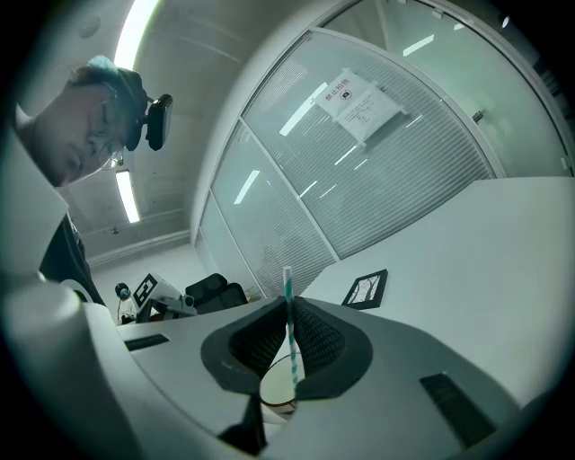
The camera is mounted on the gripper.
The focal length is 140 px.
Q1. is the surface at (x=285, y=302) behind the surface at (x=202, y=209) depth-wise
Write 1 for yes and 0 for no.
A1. 0

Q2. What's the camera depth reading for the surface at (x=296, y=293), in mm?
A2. 1208 millimeters

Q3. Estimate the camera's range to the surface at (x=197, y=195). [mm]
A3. 2141 millimeters

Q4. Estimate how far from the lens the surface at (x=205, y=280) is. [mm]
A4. 999 millimeters

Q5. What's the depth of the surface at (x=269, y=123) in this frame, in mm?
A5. 954 millimeters

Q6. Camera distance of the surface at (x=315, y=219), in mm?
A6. 926 millimeters

